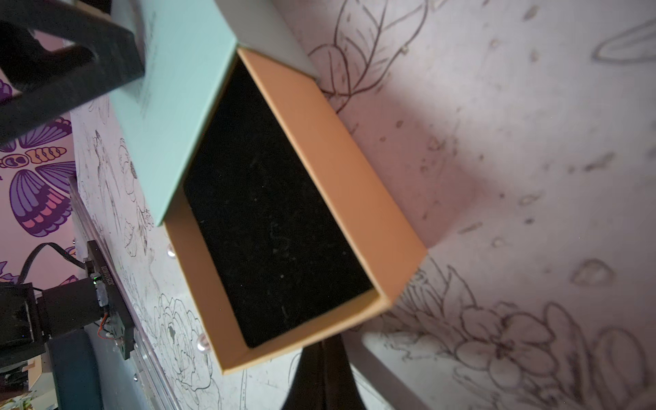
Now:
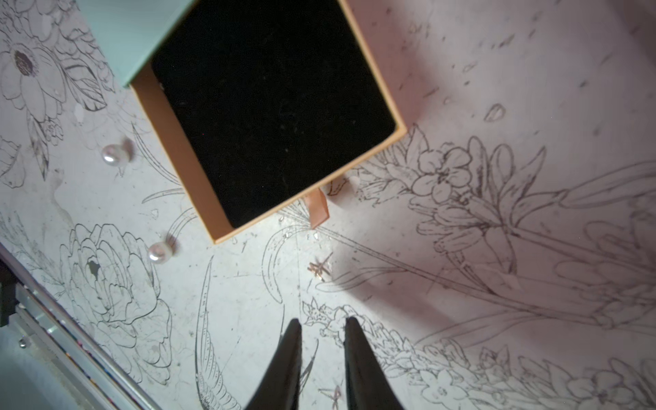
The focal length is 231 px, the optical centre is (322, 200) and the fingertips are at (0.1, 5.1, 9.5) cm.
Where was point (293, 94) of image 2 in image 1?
[281, 217]
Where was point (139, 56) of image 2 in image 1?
[167, 193]
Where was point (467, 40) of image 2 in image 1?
[521, 161]
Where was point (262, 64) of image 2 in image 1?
[254, 187]
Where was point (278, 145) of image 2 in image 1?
[275, 269]
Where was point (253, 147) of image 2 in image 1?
[255, 267]
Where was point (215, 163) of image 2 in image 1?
[229, 280]
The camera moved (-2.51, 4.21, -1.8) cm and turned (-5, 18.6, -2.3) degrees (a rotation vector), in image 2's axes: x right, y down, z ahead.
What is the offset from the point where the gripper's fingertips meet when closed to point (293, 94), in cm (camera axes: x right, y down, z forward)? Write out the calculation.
Match in image 1: (281, 217)
Lens distortion: small
With the camera's turn undone = (281, 217) rotated by (5, -18.6, 2.3) degrees = (196, 194)
Disparity in y = 194 - 94 = 100 px
Pixels from centre = 194 - 200 = -6 px
Depth = (focal length * move down - pixels from centre * move ahead) / disparity = (231 * 4.21 - (-6) * (-1.8)) / 100 = (972.51 - 10.8) / 100 = 961.71 / 100 = 9.6 cm
Right of the camera ~ -1.2 cm
Down from the camera ~ -4.1 cm
From the fingertips = (right, down, depth) - fingertips = (-1.2, -4.1, 9.6) - (0.1, 5.1, 9.5) = (-1.3, -9.2, 0.1) cm
If I closed now, would that point be between the fingertips? no
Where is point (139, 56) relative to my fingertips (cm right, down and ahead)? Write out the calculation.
Match in image 1: (167, 193)
Lens distortion: small
With the camera's turn undone = (167, 193) rotated by (5, -18.6, 2.3) degrees = (20, 156)
Disparity in x = 20 - 139 = -119 px
Pixels from centre = 20 - 322 = -302 px
Depth = (focal length * move right - pixels from centre * move ahead) / disparity = (231 * (-2.51) - (-302) * (-1.8)) / (-119) = (-579.81 - 543.6) / (-119) = -1123.41 / (-119) = 9.4 cm
Right of the camera ~ -7.5 cm
Down from the camera ~ -5.5 cm
From the fingertips = (right, down, depth) - fingertips = (-7.5, -5.5, 9.4) - (0.1, 5.1, 9.5) = (-7.6, -10.6, -0.1) cm
If I closed now, would that point be between the fingertips? no
